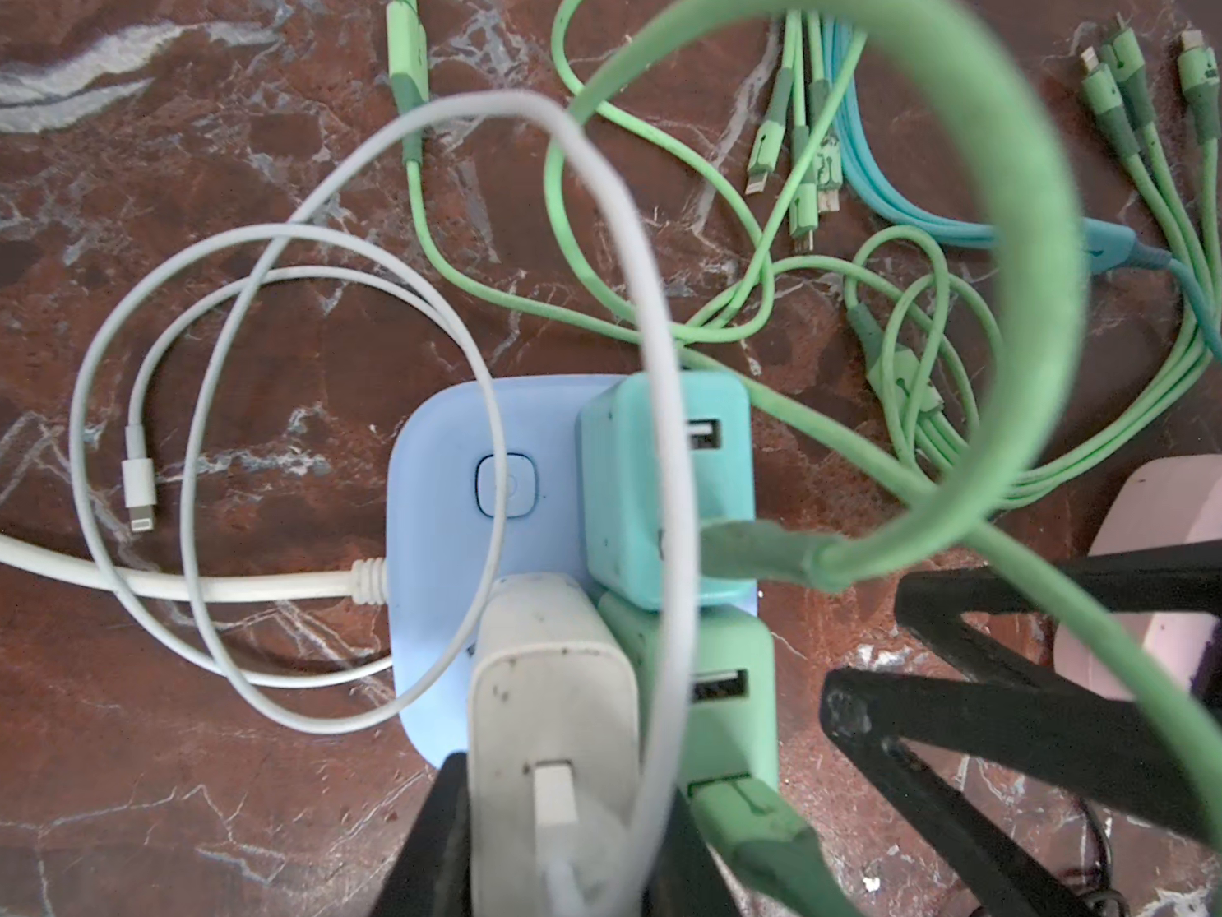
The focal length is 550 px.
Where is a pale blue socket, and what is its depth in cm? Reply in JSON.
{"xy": [452, 530], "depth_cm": 13.7}
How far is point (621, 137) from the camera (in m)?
0.180
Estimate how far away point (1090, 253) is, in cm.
18.9
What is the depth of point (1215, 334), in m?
0.200
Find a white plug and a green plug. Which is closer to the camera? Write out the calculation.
White plug: pixel (551, 733), depth ≈ 7.8 cm
Green plug: pixel (721, 708), depth ≈ 10.1 cm
Comparison: 7.8 < 10.1
Closer: white plug
